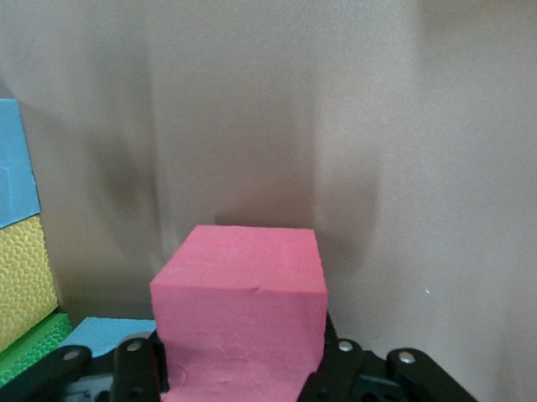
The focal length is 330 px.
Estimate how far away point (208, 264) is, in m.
0.122
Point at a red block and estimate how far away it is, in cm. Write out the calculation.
Location: (239, 296)
Edge pixels: (154, 314), (325, 314)
Apparent size = 325 - 154 = 171 px
Actual size ≈ 5.9 cm
Depth = focal length * actual size / apparent size = 330 * 5.9 / 171 = 11.4 cm
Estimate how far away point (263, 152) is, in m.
0.156
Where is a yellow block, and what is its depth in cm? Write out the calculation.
Location: (28, 299)
Edge pixels: (28, 218), (28, 328)
Apparent size = 328 - 218 = 110 px
Actual size ≈ 6.1 cm
Depth = focal length * actual size / apparent size = 330 * 6.1 / 110 = 18.3 cm
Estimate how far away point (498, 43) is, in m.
0.132
